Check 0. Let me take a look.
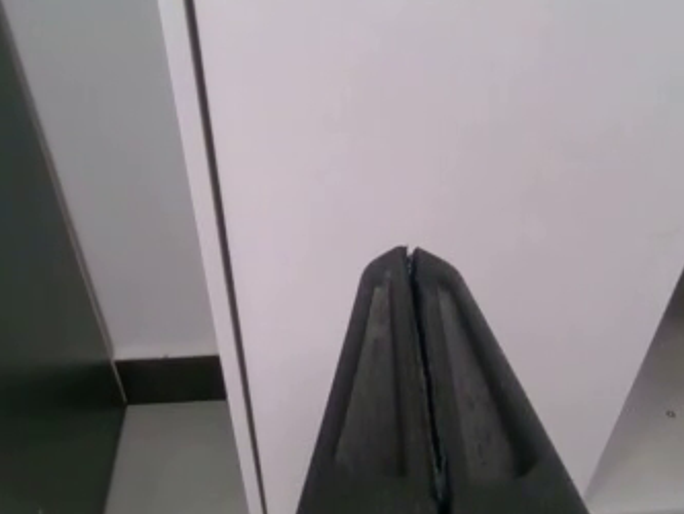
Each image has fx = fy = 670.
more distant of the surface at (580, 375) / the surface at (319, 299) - the surface at (580, 375)
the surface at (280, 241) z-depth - 0.336 m
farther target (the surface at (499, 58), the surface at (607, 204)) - the surface at (607, 204)
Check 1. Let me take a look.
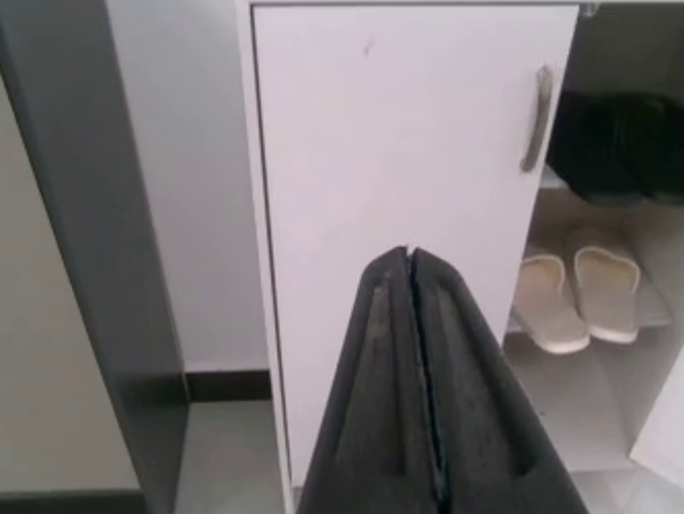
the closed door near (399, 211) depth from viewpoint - 0.627 m
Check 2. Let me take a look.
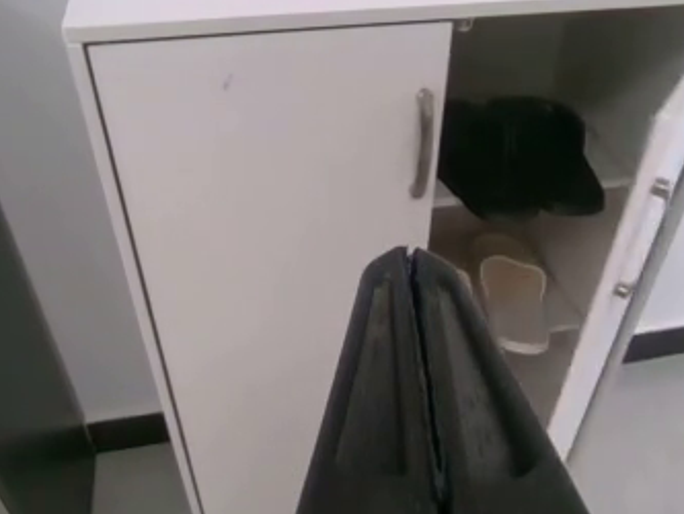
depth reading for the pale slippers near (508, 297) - 0.843 m
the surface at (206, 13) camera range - 0.446 m
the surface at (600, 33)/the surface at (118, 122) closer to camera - the surface at (118, 122)
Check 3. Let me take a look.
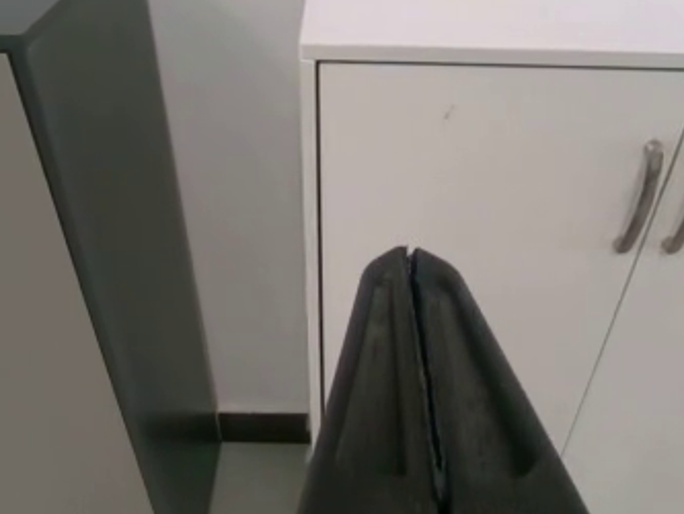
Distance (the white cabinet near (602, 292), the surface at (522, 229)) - 0.102 m
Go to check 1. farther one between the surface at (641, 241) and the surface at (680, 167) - the surface at (641, 241)
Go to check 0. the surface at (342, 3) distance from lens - 0.268 m
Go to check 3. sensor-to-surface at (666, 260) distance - 0.528 m
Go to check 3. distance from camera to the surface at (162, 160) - 0.748 m
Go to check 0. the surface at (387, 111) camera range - 0.298 m
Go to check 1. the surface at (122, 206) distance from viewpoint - 0.799 m
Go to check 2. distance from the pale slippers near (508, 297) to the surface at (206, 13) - 0.532 m
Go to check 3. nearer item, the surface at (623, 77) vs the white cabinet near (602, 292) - the surface at (623, 77)
